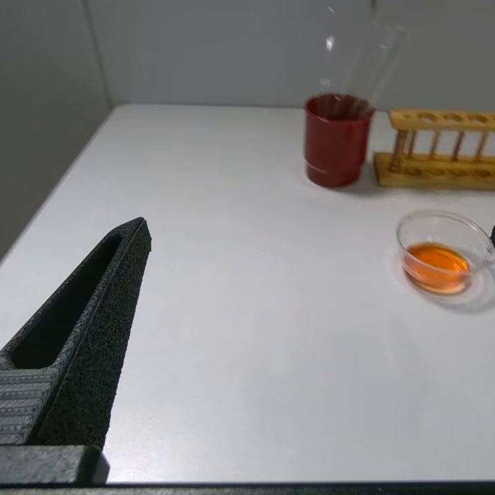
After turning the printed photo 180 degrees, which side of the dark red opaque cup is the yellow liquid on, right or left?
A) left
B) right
A)
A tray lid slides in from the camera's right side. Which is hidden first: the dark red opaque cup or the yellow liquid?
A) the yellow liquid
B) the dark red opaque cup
A)
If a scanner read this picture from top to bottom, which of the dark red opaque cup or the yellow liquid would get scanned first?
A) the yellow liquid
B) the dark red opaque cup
B)
